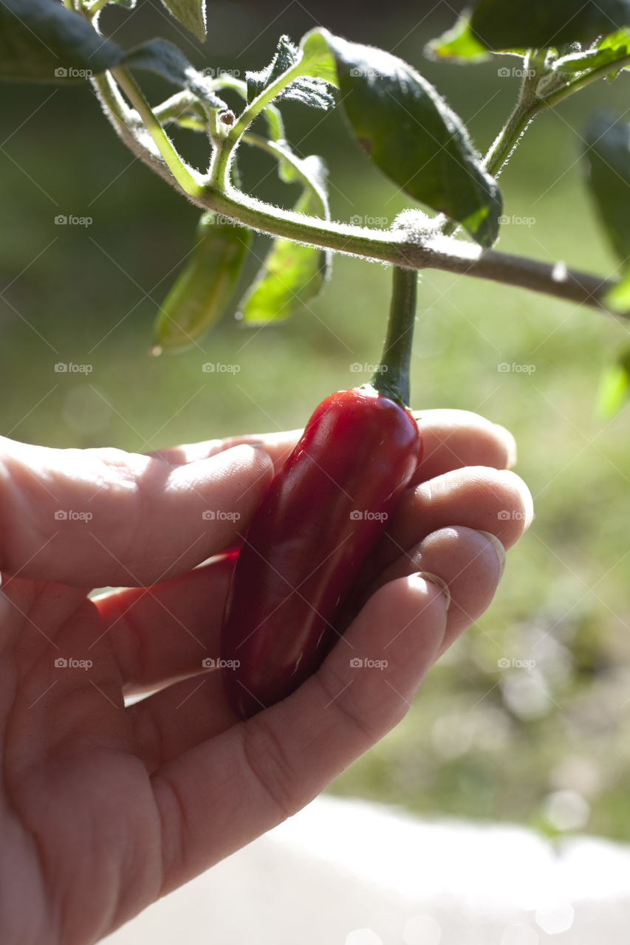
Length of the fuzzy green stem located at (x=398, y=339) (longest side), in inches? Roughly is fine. around 1 inch
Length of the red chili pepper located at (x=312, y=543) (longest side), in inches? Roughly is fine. around 3 inches
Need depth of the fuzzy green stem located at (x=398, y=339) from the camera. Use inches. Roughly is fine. around 10 inches
